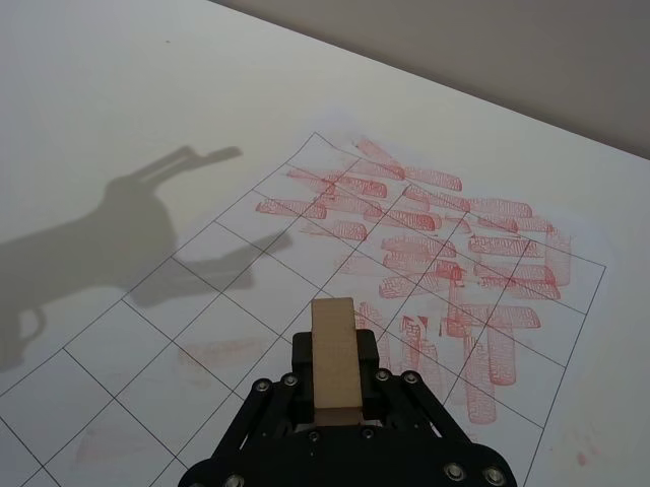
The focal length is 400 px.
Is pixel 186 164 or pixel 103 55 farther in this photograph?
pixel 103 55

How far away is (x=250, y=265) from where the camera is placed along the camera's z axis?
0.222 meters

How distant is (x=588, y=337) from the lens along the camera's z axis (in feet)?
0.638

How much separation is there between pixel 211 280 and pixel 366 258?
0.085 m

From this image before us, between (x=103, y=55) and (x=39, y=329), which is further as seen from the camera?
(x=103, y=55)

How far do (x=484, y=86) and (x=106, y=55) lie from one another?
32.9cm

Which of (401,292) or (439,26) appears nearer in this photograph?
(401,292)

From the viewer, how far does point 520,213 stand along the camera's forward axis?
240 mm

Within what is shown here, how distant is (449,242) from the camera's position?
0.228 meters

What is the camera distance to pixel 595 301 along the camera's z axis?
20.5 cm

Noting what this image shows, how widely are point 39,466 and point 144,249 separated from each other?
0.112m

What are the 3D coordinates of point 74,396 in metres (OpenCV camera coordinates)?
(-0.113, 0.069, 0.179)

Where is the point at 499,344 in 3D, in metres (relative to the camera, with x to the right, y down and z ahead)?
(0.085, 0.049, 0.192)

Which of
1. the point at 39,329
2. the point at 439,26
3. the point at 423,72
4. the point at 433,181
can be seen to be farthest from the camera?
the point at 423,72

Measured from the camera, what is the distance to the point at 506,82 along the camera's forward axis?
1.013 feet

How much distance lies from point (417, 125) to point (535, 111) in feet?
0.329

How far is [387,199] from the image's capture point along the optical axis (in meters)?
0.248

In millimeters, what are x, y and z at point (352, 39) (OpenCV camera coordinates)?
(27, -188, 365)

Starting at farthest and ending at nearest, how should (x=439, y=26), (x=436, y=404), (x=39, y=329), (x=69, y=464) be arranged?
(x=439, y=26) > (x=39, y=329) > (x=69, y=464) > (x=436, y=404)

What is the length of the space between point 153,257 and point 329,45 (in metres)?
0.252

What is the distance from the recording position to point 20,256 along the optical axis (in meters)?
0.228

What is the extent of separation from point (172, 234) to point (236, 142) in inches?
3.38

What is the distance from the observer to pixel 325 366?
151 millimetres
